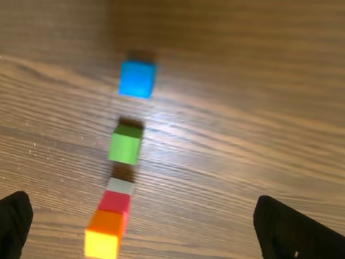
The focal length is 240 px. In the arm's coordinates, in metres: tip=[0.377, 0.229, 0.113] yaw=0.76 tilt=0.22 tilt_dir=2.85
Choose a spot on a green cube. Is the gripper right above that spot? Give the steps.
Green cube: at (125, 143)
Going straight down, the gripper lands at: (158, 122)
Offset right in the picture ≈ -0.028 m
Offset up in the picture ≈ -0.013 m
Picture right, in the arm's axes = (cos(yaw), sin(yaw)) = (cos(0.76), sin(0.76)) = (0.725, 0.689)
Picture up, in the arm's axes = (-sin(yaw), cos(yaw)) = (-0.689, 0.725)
Move = offset right × picture right + offset up × picture up = -0.028 × (0.725, 0.689) + (-0.013) × (-0.689, 0.725) = (-0.011, -0.029) m
Target = tip + move = (0.377, 0.229) + (-0.011, -0.029) = (0.366, 0.200) m
Length of the move = √((-0.011)² + (-0.029)²) = 0.031 m
Lined up (within 0.02 m)? 0.031 ≥ 0.02, so no
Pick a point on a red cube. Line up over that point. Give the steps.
Red cube: at (115, 202)
Going straight down, the gripper lands at: (158, 122)
Offset right in the picture ≈ -0.034 m
Offset up in the picture ≈ -0.065 m
Picture right, in the arm's axes = (cos(yaw), sin(yaw)) = (cos(0.76), sin(0.76)) = (0.725, 0.689)
Picture up, in the arm's axes = (-sin(yaw), cos(yaw)) = (-0.689, 0.725)
Move = offset right × picture right + offset up × picture up = -0.034 × (0.725, 0.689) + (-0.065) × (-0.689, 0.725) = (0.020, -0.071) m
Target = tip + move = (0.377, 0.229) + (0.020, -0.071) = (0.397, 0.158) m
Length of the move = √(0.020² + (-0.071)²) = 0.074 m
Lined up before the move (within 0.02 m)? 0.074 ≥ 0.02, so no
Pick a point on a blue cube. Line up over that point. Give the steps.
Blue cube: at (136, 78)
Going straight down, the gripper lands at: (158, 122)
Offset right in the picture ≈ -0.018 m
Offset up in the picture ≈ 0.043 m
Picture right, in the arm's axes = (cos(yaw), sin(yaw)) = (cos(0.76), sin(0.76)) = (0.725, 0.689)
Picture up, in the arm's axes = (-sin(yaw), cos(yaw)) = (-0.689, 0.725)
Move = offset right × picture right + offset up × picture up = -0.018 × (0.725, 0.689) + 0.043 × (-0.689, 0.725) = (-0.043, 0.019) m
Target = tip + move = (0.377, 0.229) + (-0.043, 0.019) = (0.334, 0.248) m
Length of the move = √((-0.043)² + 0.019²) = 0.047 m
Lined up before the move (within 0.02 m)? 0.047 ≥ 0.02, so no
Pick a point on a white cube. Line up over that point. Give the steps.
White cube: at (120, 186)
Going straight down, the gripper lands at: (158, 122)
Offset right in the picture ≈ -0.036 m
Offset up in the picture ≈ -0.067 m
Picture right, in the arm's axes = (cos(yaw), sin(yaw)) = (cos(0.76), sin(0.76)) = (0.725, 0.689)
Picture up, in the arm's axes = (-sin(yaw), cos(yaw)) = (-0.689, 0.725)
Move = offset right × picture right + offset up × picture up = -0.036 × (0.725, 0.689) + (-0.067) × (-0.689, 0.725) = (0.020, -0.073) m
Target = tip + move = (0.377, 0.229) + (0.020, -0.073) = (0.397, 0.156) m
Length of the move = √(0.020² + (-0.073)²) = 0.076 m
Lined up before the move (within 0.02 m)? 0.076 ≥ 0.02, so no
